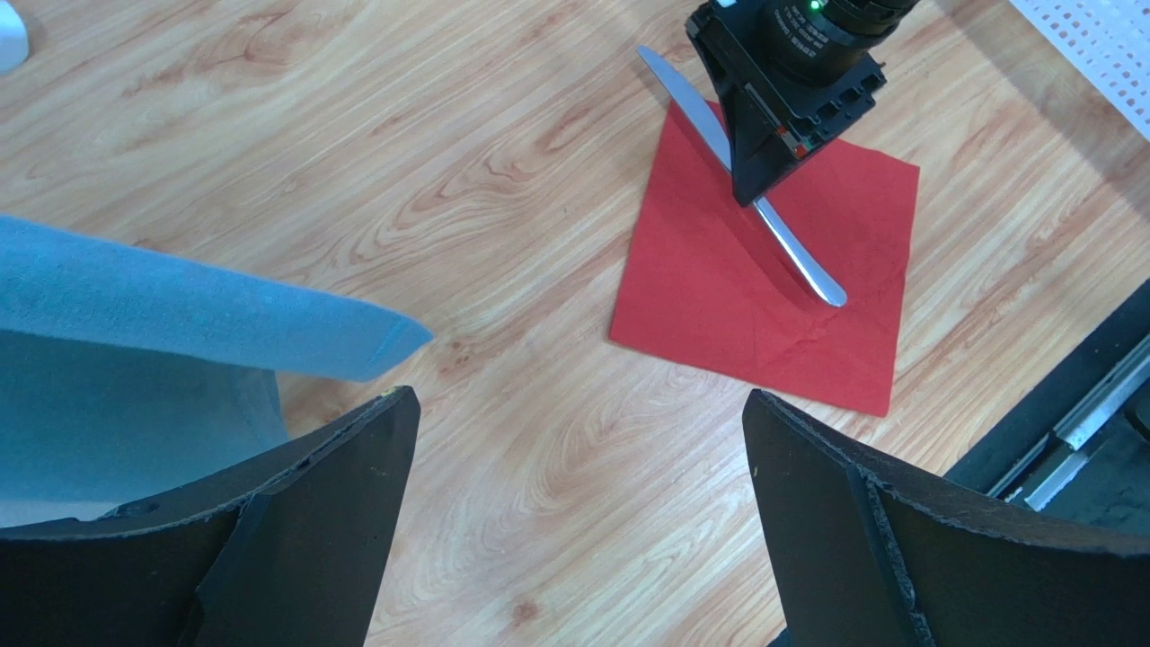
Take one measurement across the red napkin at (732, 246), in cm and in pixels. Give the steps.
Physical size ~ 20.1 cm
Edge pixels: (637, 222), (903, 289)
Size in pixels = sqrt((903 - 637)**2 + (289 - 222)**2) = 274 px
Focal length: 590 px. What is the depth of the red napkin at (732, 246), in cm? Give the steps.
Distance = focal length * physical size / size in pixels = 590 * 20.1 / 274 = 43.3 cm
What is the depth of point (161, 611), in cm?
5.9
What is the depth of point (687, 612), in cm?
37.4
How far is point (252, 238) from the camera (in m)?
0.402
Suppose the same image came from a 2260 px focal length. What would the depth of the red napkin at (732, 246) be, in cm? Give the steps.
Distance = focal length * physical size / size in pixels = 2260 * 20.1 / 274 = 165.8 cm
